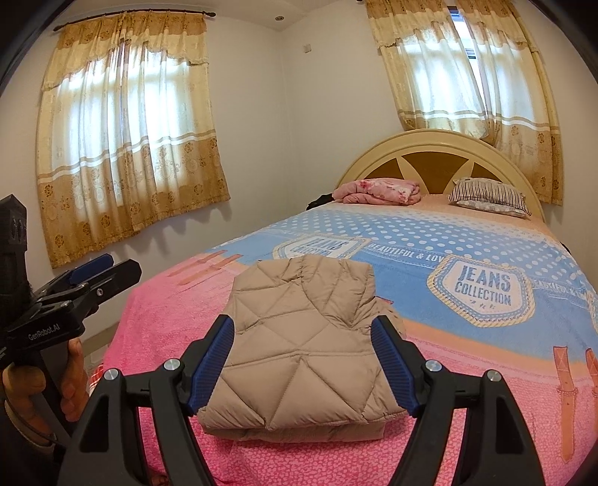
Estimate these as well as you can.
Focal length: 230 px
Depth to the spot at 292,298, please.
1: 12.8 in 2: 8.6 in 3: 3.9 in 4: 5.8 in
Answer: 1
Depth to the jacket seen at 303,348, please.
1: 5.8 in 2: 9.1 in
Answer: 2
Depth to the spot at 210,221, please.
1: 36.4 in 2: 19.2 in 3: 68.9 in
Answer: 3
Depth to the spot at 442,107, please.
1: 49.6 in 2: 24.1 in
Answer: 1
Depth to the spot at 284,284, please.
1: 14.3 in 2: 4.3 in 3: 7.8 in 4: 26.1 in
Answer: 1
